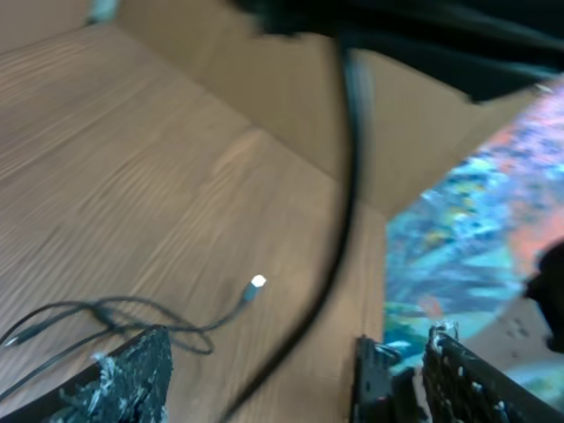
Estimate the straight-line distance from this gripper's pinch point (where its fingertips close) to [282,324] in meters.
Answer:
0.53

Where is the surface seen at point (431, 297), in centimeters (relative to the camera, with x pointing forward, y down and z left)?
(114.8, 26.6, -46.1)

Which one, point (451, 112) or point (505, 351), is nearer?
point (505, 351)

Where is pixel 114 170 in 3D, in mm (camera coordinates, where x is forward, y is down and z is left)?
(614, -64, 263)

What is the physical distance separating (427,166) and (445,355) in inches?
34.58

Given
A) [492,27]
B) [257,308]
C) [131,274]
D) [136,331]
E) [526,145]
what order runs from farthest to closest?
[526,145], [257,308], [131,274], [136,331], [492,27]

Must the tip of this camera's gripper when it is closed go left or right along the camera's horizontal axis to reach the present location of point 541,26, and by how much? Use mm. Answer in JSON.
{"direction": "right", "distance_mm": 43}

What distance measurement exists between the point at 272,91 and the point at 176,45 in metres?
0.24

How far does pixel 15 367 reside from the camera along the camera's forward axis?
1.303 feet

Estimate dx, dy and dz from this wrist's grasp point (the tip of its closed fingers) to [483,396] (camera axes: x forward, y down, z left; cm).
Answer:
(-3.2, -0.2, -3.0)

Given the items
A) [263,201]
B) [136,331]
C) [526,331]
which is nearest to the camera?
[526,331]

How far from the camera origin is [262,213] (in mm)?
744

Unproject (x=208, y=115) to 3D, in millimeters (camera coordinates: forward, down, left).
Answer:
(845, -210, 160)

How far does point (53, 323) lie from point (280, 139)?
64.2cm

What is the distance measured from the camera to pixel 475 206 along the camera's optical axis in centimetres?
93.6

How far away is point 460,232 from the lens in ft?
3.25

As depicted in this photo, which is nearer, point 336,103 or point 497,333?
point 497,333

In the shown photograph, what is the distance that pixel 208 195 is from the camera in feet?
2.28

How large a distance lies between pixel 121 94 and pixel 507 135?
80.9cm

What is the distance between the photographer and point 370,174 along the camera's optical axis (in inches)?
37.04

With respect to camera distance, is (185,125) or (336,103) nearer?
(185,125)

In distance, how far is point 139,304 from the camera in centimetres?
50.3

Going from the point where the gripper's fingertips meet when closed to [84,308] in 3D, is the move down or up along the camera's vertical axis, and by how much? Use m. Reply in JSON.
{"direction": "down", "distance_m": 0.082}

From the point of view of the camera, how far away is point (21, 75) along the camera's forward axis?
632mm

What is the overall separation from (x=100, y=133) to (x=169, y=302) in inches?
12.51

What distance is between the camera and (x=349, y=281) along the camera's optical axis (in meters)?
0.76

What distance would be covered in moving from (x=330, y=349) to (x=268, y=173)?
0.39 meters
